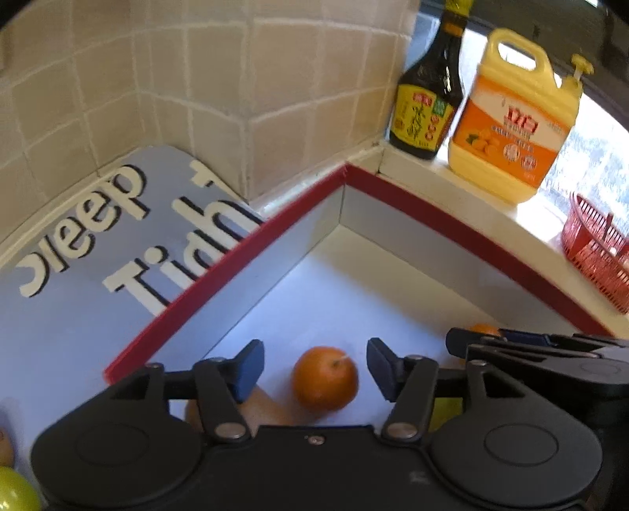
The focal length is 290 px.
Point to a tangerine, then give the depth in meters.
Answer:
(325, 377), 0.148 meters

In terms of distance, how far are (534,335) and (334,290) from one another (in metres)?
0.155

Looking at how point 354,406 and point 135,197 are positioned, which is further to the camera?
point 135,197

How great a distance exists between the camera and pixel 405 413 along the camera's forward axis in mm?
66

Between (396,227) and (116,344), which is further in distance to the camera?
(396,227)

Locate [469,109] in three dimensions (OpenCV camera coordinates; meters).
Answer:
(0.191, -0.208, 0.288)

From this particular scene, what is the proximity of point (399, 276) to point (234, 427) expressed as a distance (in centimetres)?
20.7

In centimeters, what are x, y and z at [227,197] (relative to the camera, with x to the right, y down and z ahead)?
(-7.6, -6.5, 23.4)

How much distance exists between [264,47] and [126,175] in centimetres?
18.6

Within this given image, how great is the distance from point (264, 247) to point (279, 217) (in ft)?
0.070

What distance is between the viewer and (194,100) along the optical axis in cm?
19.9

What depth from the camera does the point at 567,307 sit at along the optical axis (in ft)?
0.548

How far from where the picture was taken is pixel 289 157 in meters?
0.250

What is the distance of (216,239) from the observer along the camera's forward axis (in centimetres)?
22.8

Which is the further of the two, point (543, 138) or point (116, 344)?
point (543, 138)

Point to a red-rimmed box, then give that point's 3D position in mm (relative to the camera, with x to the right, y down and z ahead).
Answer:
(252,240), at (-38, -21, 169)

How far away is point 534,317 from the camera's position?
19.3 centimetres

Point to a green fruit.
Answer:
[16, 491]

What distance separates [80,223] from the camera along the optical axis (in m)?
0.215

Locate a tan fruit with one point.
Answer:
(260, 409)

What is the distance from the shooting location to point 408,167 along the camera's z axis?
1.242ft
